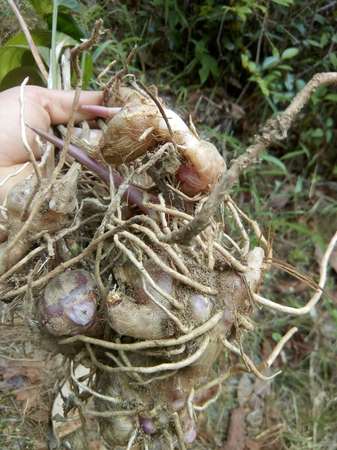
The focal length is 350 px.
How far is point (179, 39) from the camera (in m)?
0.312
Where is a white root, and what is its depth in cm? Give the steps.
Location: (147, 343)
Edge pixels: (59, 344), (216, 324)
Size in pixels = √((216 − 59)² + (344 − 324)²) = 158 px
Physical size ≈ 6.9 cm
Depth = focal length × physical size ÷ size in pixels = 350 × 6.9 ÷ 158 = 15.3 cm
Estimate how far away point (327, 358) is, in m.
0.292
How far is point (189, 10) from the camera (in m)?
0.302
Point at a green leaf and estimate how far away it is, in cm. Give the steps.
Location: (40, 38)
Edge pixels: (0, 48), (76, 40)
Size in pixels = √((76 − 0)² + (48 − 40)²) = 76 px
Physical size ≈ 5.2 cm
Depth = focal length × physical size ÷ size in pixels = 350 × 5.2 ÷ 76 = 23.9 cm
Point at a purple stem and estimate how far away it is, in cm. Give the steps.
Location: (100, 171)
Edge pixels: (27, 125), (157, 214)
Size in pixels = √((157 − 27)² + (214 − 125)²) = 158 px
Physical size ≈ 8.0 cm
Depth = focal length × physical size ÷ size in pixels = 350 × 8.0 ÷ 158 = 17.7 cm
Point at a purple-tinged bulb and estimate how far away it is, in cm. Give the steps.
Location: (68, 303)
Edge pixels: (51, 334), (86, 271)
Size in pixels = √((86 − 51)² + (334 − 271)²) = 72 px
Physical size ≈ 3.2 cm
Depth = focal length × physical size ÷ size in pixels = 350 × 3.2 ÷ 72 = 15.6 cm
